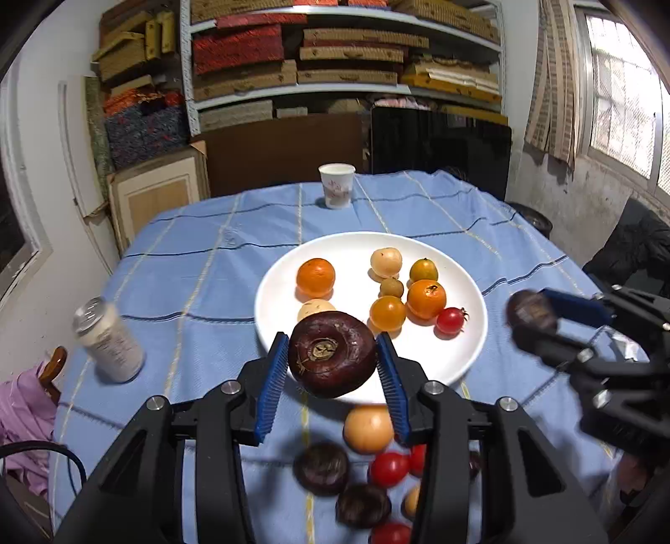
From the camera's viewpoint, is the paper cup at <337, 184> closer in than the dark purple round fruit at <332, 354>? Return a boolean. false
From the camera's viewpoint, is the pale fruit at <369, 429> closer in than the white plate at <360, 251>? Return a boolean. true
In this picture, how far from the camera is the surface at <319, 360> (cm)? 10.8
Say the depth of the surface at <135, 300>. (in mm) 318
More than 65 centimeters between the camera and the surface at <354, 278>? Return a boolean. false
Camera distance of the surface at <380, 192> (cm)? 59.6
